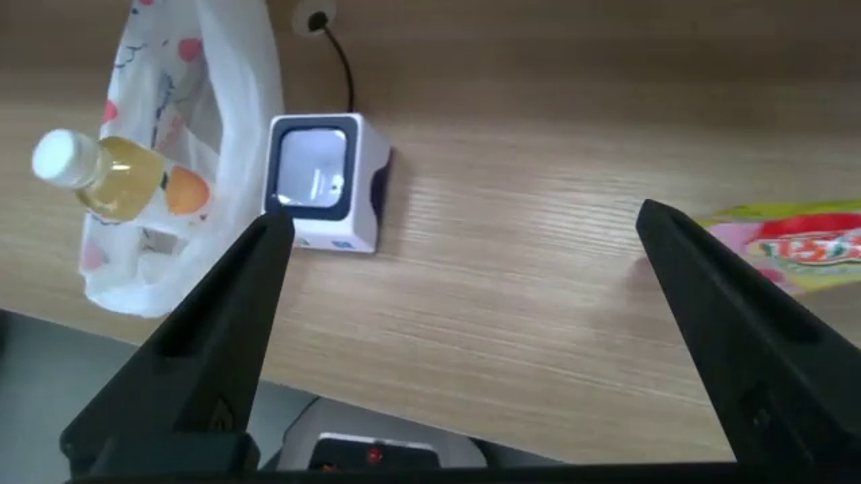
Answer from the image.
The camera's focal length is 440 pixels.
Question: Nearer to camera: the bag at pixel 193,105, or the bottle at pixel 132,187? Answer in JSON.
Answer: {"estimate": "bottle"}

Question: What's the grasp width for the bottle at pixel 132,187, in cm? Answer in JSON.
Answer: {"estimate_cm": 6.3}

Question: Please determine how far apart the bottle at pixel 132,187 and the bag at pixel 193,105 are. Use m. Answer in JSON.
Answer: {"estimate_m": 0.196}

